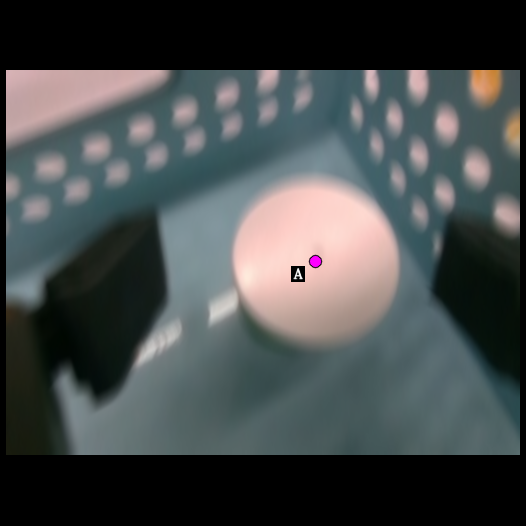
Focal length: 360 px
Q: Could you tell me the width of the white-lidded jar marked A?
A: 4 centimeters.
